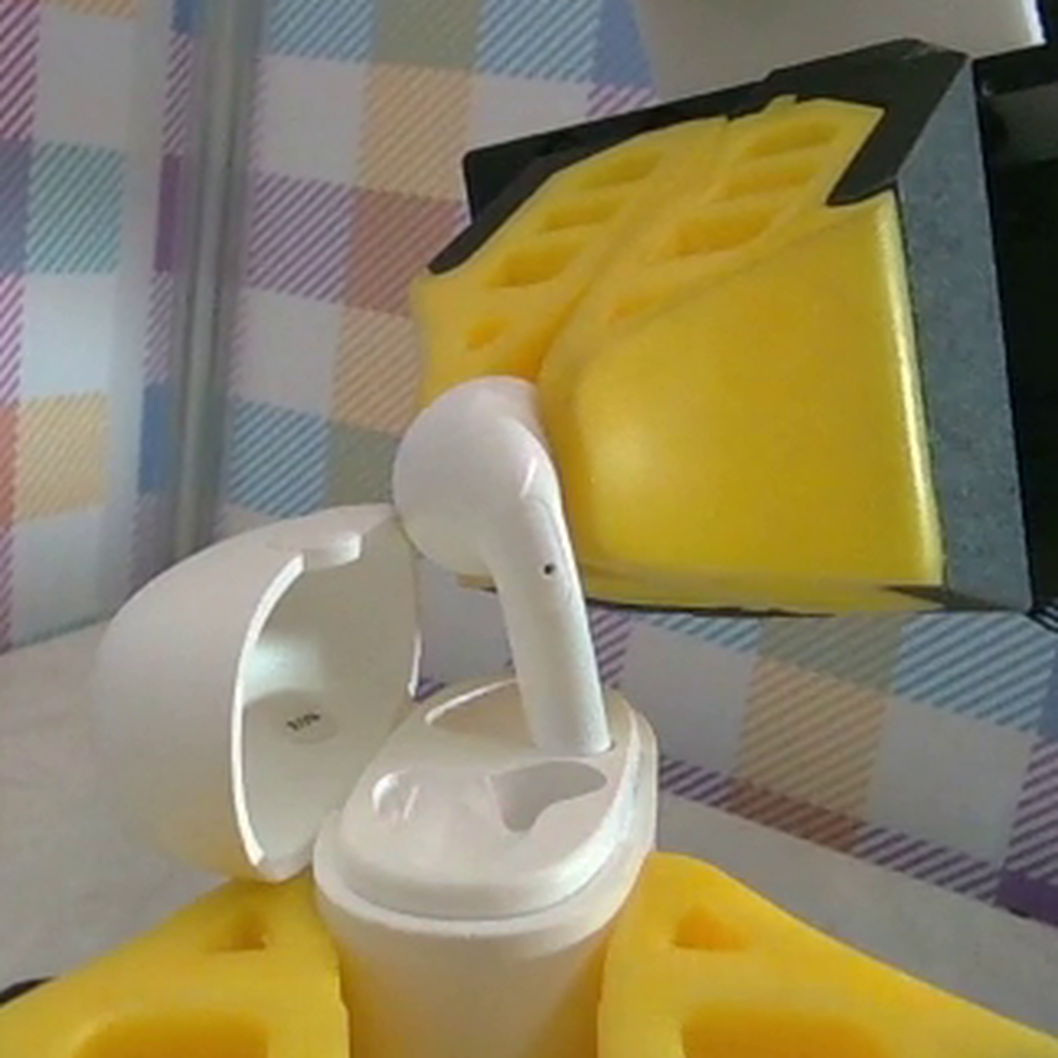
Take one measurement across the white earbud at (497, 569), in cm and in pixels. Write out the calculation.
Real size: about 2.8 cm
Endpoints: (447, 392), (550, 753)
Size in the image = sqrt((550 - 447)^2 + (753 - 392)^2) = 375 px
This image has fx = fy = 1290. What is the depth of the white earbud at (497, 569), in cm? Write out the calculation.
Depth = focal length * real size / size in the image = 1290 * 2.8 / 375 = 9.6 cm
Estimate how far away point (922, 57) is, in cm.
13.8
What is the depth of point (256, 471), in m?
1.029
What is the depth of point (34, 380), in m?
0.892
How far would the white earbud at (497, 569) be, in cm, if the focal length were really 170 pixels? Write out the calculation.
Depth = focal length * real size / size in the image = 170 * 2.8 / 375 = 1.3 cm
